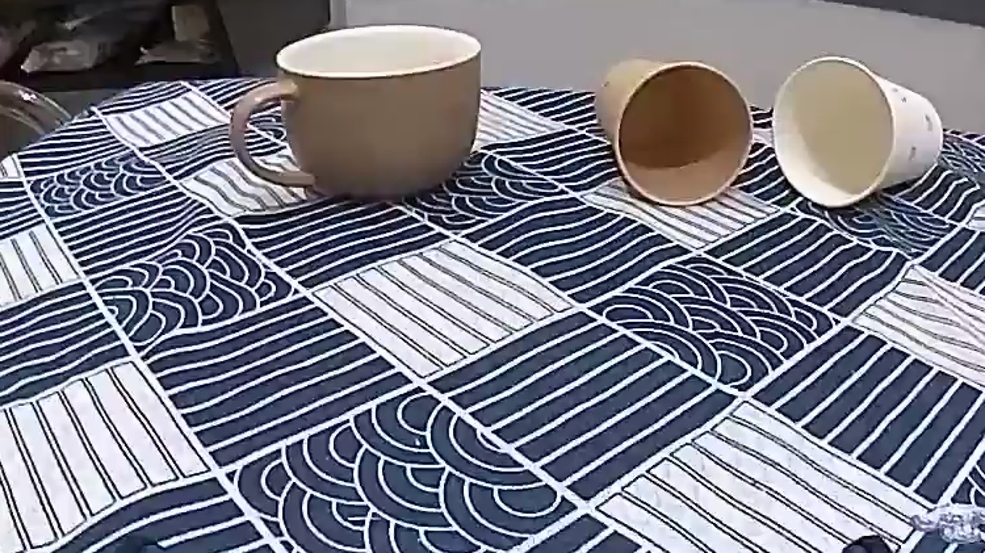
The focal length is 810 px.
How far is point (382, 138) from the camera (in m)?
0.35
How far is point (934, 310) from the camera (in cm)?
30.5
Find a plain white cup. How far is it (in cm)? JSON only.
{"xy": [855, 134], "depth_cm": 37.1}
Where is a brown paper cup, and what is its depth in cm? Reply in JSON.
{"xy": [673, 122], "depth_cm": 39.1}
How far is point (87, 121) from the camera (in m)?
0.49
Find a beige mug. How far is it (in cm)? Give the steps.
Location: (381, 104)
Edge pixels: (231, 112), (478, 112)
Span in pixels = 478 − 231 = 247 px
True span ≈ 11.3 cm
Distance from the camera = focal length × true span / span in pixels = 810 × 11.3 / 247 = 37.1 cm
